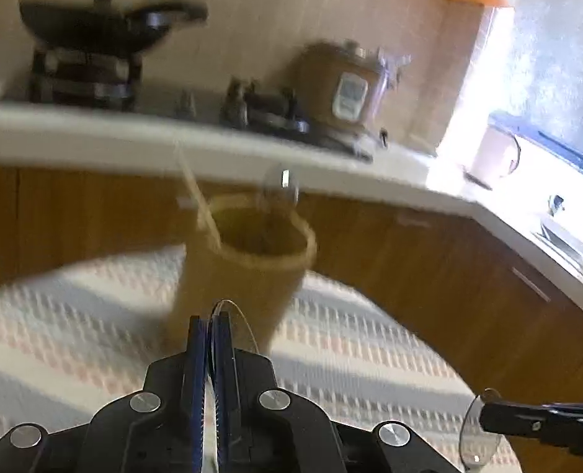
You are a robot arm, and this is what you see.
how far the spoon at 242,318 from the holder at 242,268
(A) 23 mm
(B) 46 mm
B
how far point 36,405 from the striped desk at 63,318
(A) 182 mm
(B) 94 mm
B
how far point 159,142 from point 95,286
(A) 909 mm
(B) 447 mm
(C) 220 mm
C
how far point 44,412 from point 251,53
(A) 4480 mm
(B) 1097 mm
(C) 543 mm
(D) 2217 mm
B
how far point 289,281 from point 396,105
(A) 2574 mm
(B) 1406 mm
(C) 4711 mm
B
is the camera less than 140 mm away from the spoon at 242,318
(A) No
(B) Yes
A
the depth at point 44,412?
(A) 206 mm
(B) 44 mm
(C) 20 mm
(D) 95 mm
A
